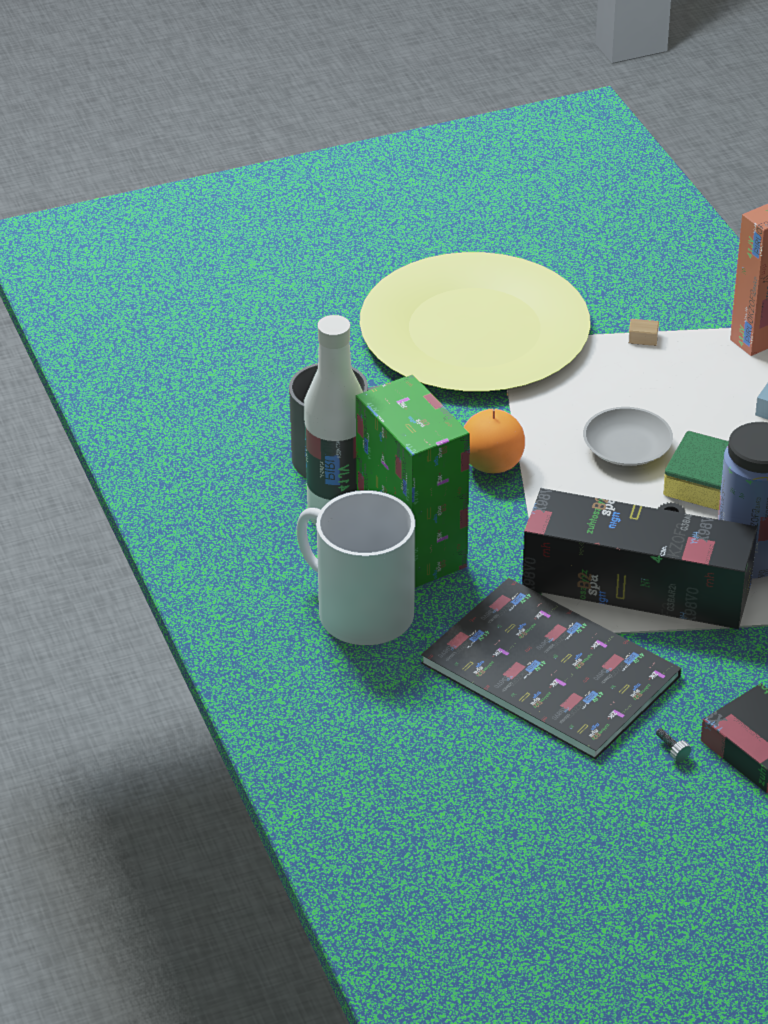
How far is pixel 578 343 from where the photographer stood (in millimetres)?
2891

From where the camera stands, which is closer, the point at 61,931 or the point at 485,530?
the point at 485,530

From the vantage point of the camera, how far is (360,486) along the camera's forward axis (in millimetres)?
2649

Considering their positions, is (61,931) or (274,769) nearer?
(274,769)

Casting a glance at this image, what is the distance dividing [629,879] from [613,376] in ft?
2.29

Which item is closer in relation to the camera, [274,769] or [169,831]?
[274,769]

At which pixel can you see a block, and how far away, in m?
(643, 332), 2.900 m

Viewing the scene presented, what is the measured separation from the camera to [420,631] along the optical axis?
2.58m

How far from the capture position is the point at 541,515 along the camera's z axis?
8.496 ft

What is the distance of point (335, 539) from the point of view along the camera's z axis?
101.65 inches

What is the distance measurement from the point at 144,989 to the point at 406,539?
2.960 ft

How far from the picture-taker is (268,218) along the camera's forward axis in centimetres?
309.6

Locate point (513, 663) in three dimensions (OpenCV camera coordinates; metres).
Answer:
(0.120, 0.140, 2.531)

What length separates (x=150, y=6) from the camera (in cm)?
485.3

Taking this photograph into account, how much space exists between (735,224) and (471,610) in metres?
1.90

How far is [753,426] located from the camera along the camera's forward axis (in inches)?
101.22

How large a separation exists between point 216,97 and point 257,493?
6.618ft

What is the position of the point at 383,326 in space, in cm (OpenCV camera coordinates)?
(-0.1, -19.8, 291.9)
